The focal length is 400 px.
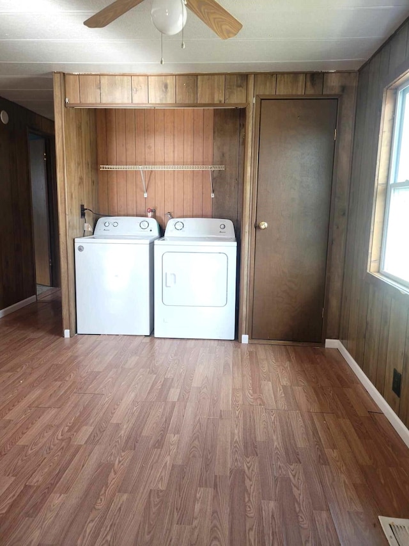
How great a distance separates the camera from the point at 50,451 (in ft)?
6.23

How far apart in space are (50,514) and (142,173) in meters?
3.17

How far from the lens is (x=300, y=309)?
342 cm

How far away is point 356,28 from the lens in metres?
2.33

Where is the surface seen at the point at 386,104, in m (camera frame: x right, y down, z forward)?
(1.13, -1.05, 2.46)

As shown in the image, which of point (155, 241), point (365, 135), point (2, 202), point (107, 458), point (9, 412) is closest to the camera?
point (107, 458)

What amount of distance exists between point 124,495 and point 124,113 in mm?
3474

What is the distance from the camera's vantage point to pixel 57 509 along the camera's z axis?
60.6 inches

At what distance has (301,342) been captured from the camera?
3.46 m

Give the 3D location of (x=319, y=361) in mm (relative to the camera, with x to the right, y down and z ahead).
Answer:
(911, 696, 3121)

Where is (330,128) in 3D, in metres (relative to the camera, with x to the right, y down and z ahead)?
(1.02, -1.16, 3.18)

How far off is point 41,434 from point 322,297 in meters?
2.37

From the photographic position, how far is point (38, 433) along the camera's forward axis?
2.05m

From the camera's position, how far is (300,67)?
3035 millimetres

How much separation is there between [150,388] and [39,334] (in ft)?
5.25

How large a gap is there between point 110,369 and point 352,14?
2.69 meters

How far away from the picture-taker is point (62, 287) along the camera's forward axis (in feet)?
11.5

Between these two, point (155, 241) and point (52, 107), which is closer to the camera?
point (155, 241)

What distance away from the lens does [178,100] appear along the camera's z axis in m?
3.27

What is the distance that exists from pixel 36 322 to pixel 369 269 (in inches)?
124

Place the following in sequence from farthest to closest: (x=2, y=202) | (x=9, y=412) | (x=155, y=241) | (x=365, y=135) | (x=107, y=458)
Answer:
(x=2, y=202)
(x=155, y=241)
(x=365, y=135)
(x=9, y=412)
(x=107, y=458)

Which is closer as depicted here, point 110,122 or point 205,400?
point 205,400

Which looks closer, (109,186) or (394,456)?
(394,456)
